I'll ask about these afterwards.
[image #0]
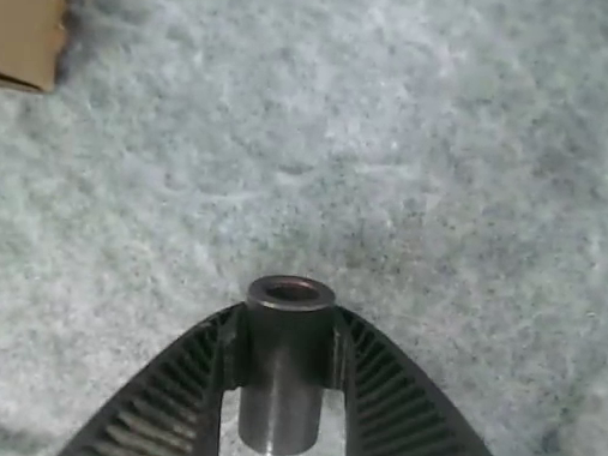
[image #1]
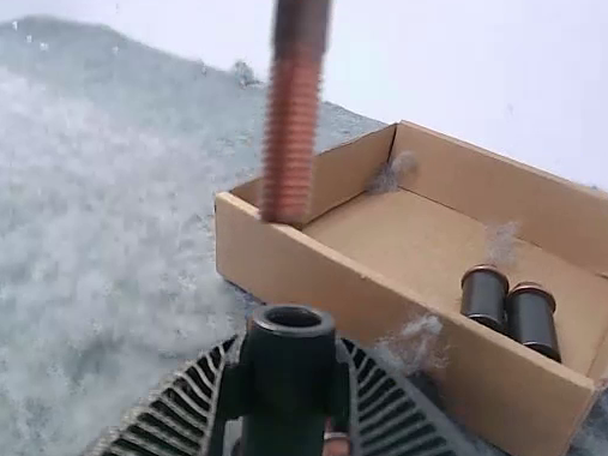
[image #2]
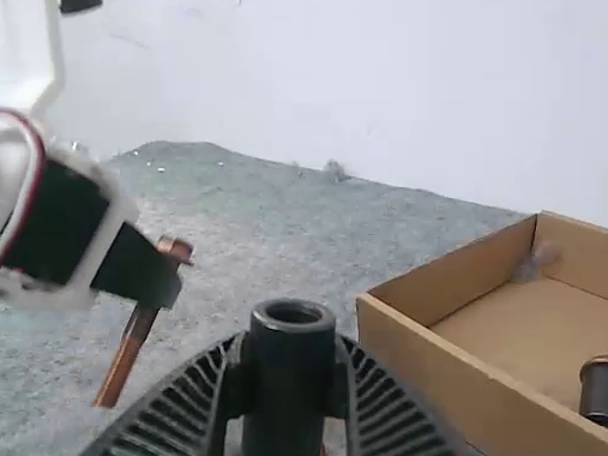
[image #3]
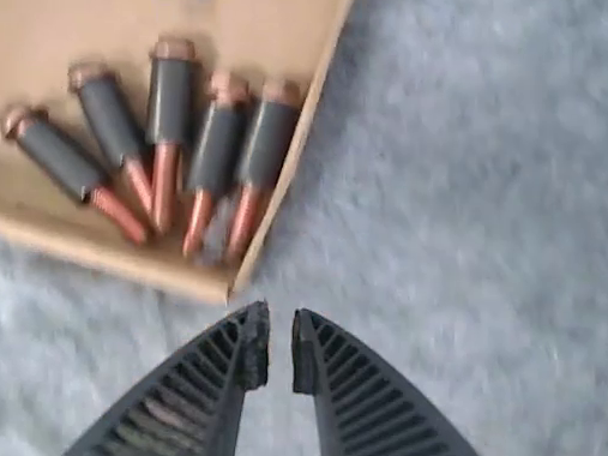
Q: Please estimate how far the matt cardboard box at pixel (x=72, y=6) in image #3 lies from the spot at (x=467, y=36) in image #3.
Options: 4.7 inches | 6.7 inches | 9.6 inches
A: 6.7 inches
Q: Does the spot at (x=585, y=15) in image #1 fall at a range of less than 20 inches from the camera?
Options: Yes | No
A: Yes
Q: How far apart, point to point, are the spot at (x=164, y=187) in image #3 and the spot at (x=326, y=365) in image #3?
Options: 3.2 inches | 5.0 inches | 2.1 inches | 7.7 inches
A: 5.0 inches
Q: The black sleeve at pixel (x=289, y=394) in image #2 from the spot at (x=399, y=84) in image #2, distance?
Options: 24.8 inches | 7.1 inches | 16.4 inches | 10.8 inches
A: 16.4 inches
